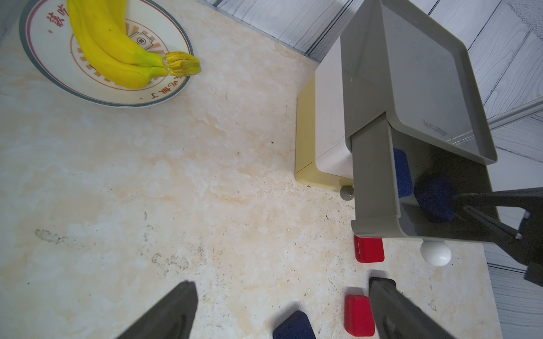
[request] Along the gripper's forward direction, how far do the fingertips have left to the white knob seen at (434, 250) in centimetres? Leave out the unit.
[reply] 9.6
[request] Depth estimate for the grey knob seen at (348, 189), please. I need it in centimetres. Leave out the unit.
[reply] 35.9
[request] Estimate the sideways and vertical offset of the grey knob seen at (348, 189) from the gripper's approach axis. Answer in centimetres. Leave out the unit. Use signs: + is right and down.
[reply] (13.2, 9.0)
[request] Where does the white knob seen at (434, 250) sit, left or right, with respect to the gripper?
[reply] right
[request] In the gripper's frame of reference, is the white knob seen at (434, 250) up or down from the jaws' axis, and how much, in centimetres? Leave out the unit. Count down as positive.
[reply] 7.5
